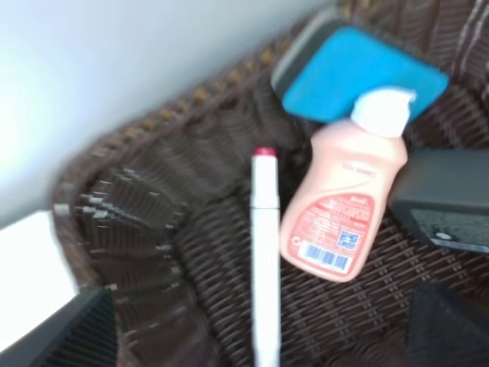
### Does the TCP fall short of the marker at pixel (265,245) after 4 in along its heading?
yes

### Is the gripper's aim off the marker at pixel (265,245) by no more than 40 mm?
no

